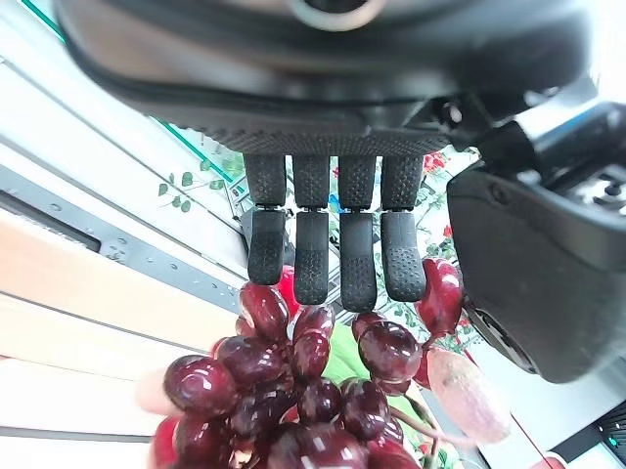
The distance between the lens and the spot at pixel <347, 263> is twelve centimetres.
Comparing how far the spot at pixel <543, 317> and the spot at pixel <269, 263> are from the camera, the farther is the spot at pixel <269, 263>.
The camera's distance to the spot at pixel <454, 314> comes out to ten centimetres.
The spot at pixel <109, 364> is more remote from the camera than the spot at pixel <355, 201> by eighteen centimetres.
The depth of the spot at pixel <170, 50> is five centimetres.
